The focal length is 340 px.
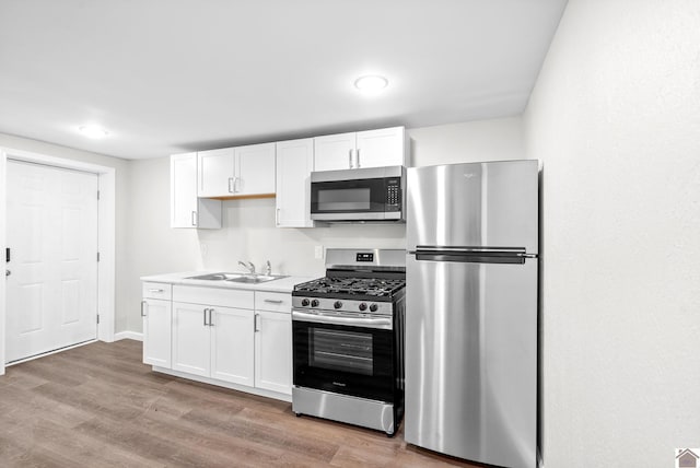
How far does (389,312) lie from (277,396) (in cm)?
134

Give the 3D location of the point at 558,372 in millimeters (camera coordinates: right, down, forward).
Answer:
(1001, 665, 1643)

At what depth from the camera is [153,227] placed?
449 centimetres

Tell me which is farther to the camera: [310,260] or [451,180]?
[310,260]

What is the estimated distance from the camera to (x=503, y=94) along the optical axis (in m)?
2.44

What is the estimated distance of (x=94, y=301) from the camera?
4.44 metres

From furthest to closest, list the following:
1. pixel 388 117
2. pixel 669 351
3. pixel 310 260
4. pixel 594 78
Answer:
pixel 310 260, pixel 388 117, pixel 594 78, pixel 669 351

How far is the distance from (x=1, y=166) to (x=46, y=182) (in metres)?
0.52

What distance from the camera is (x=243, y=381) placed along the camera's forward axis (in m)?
3.01

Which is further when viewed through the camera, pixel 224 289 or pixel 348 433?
pixel 224 289

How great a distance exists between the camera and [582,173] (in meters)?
1.30

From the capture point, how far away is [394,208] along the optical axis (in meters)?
2.77

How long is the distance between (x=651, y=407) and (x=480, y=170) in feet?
4.91

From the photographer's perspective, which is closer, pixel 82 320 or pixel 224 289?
pixel 224 289

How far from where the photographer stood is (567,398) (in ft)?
4.92

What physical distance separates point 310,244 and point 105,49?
2233 mm

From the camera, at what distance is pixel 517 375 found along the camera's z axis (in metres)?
1.97

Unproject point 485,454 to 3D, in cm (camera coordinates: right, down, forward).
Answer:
(80, 131, 204)

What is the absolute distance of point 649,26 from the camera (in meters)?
0.82

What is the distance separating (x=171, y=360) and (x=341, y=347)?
1.90 meters

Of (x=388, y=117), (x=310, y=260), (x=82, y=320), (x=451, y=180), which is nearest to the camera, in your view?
(x=451, y=180)

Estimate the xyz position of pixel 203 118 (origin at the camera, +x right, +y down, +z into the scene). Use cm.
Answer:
(-126, -100, 295)

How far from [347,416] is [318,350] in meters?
0.50
